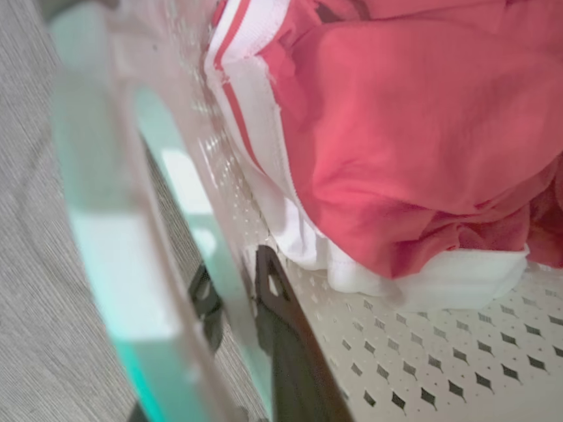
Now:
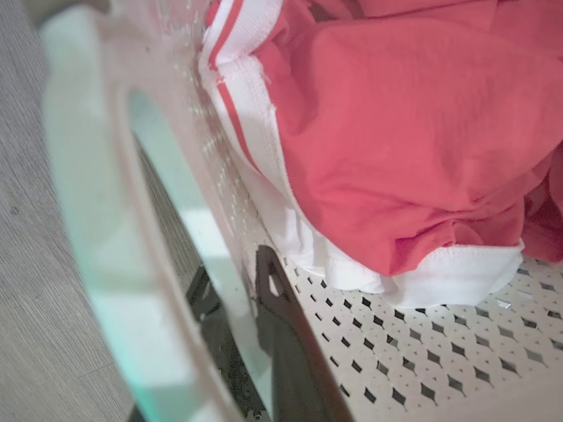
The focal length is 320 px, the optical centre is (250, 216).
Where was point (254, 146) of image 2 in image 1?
moved
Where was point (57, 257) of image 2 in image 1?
[53, 371]
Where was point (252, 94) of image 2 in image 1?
moved
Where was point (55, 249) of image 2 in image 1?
[50, 363]
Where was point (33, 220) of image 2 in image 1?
[20, 332]
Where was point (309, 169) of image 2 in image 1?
moved
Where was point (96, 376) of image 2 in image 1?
out of view
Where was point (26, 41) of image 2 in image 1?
out of view
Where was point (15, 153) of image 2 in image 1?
out of view
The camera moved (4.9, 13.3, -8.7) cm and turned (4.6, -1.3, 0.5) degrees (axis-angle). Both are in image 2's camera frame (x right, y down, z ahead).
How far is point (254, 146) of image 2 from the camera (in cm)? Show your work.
In image 1: it moved, so can't triangulate
Depth by eye ≈ 13.2 cm
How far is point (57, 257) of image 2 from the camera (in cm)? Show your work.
In image 1: (53, 371)
Lens distortion: small
Corrected for the turn = (53, 371) rotated by (-4.6, 1.3, -0.5) degrees = (56, 403)
Disparity in y = 403 - 257 = 146 px
Pixels from centre = 403 - 216 = 187 px
Depth = (focal length × move down - pixels from centre × move ahead) / disparity = (320 × 13.3 - 187 × (-8.7)) / 146 = (4256 - (-1626.9)) / 146 = 5882.9 / 146 = 40.3 cm
